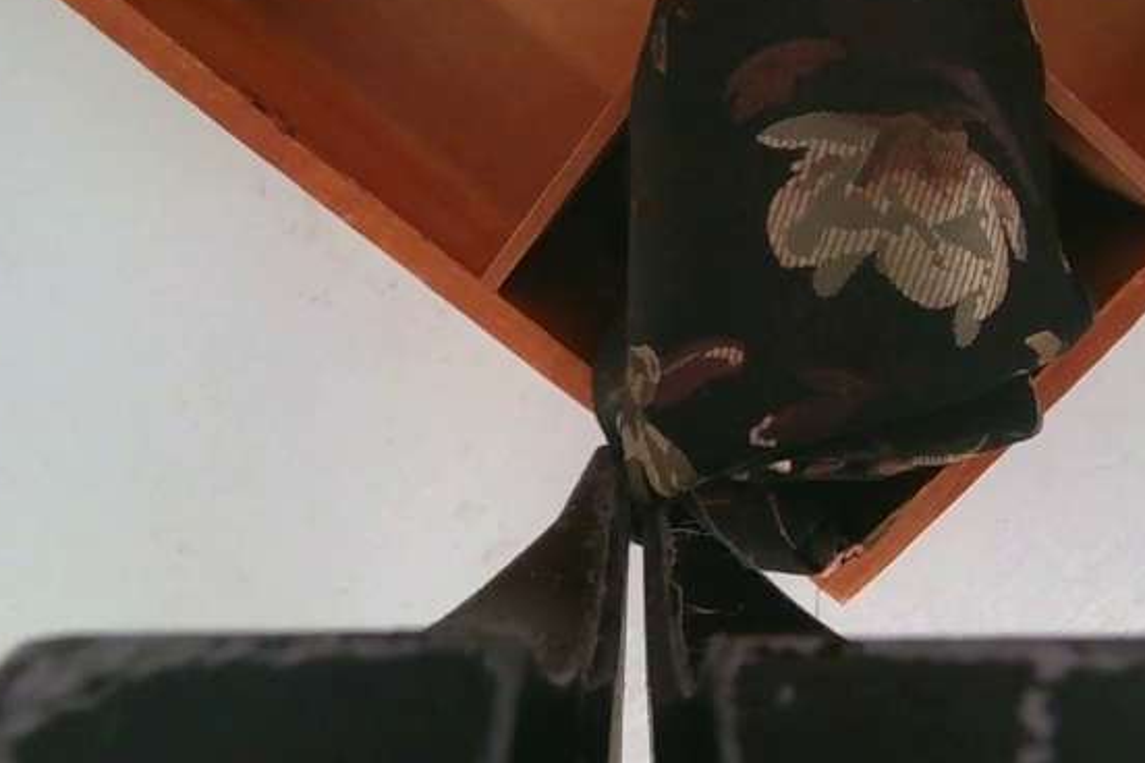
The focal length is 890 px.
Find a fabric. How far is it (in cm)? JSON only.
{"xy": [857, 295], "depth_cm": 10.6}
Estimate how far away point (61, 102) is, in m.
0.197
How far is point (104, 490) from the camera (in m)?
0.225
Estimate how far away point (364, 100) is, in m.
0.190
